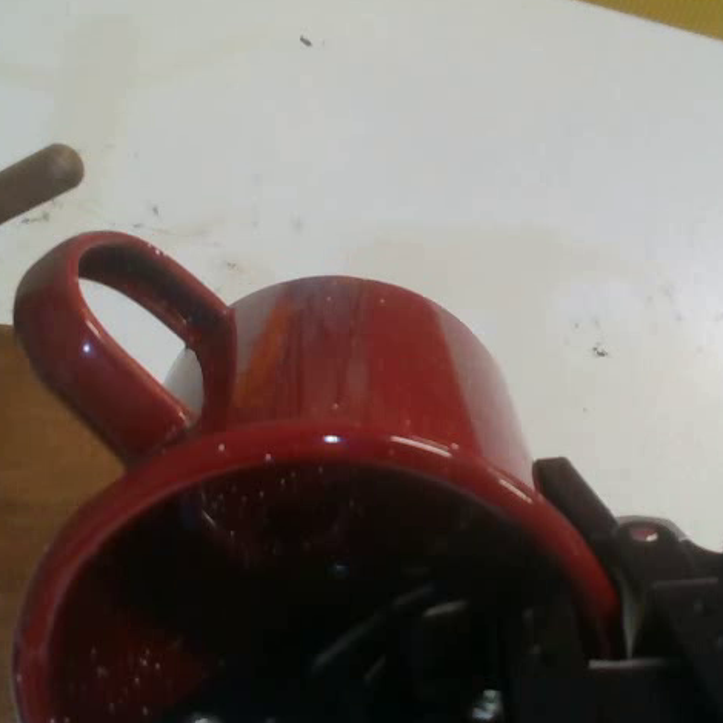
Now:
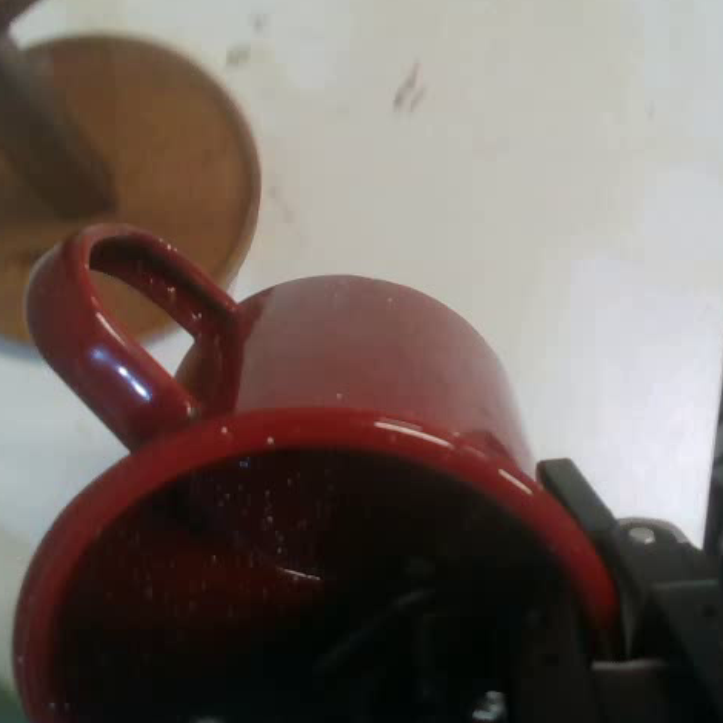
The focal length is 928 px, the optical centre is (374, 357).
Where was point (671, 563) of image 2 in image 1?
on the gripper
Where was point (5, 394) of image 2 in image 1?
out of view
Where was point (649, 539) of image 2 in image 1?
on the gripper
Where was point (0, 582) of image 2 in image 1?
out of view
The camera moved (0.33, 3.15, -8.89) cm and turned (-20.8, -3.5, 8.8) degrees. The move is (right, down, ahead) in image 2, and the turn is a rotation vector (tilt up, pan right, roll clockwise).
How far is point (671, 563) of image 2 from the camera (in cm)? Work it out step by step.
Same point in image 1: it moves with the camera, so can't triangulate
Estimated depth: about 13.0 cm
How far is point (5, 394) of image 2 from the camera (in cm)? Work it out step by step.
Same point in image 1: out of view, so can't triangulate
Estimated depth: about 39.6 cm
